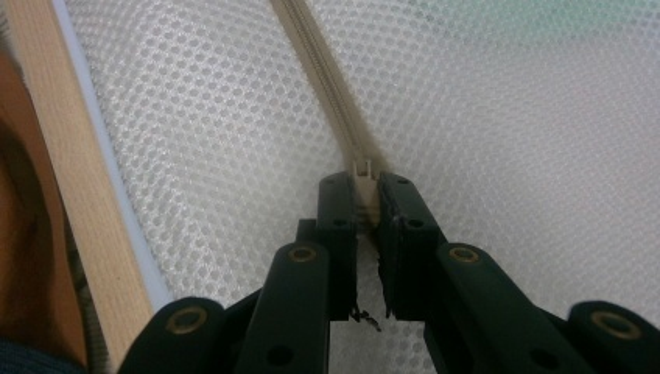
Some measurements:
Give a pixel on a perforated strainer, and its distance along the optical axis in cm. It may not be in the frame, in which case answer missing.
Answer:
missing
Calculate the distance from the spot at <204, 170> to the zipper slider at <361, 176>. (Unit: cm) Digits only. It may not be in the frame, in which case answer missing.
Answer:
6.0
